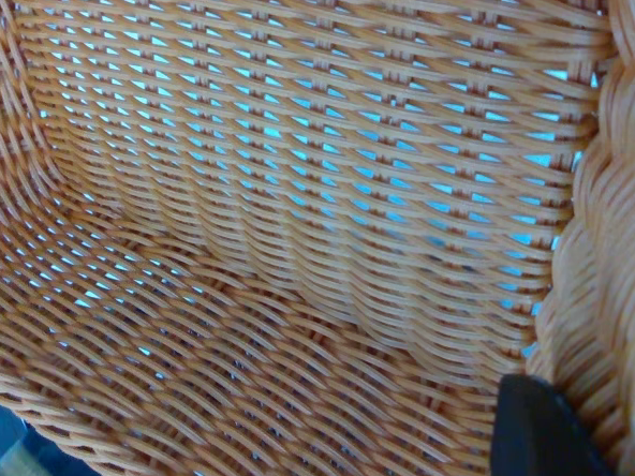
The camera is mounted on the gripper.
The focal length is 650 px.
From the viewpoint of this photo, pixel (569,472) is 92 mm away.
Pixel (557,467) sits 93 mm from the camera.
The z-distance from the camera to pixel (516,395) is 115 mm.
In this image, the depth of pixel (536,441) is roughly 100 mm.
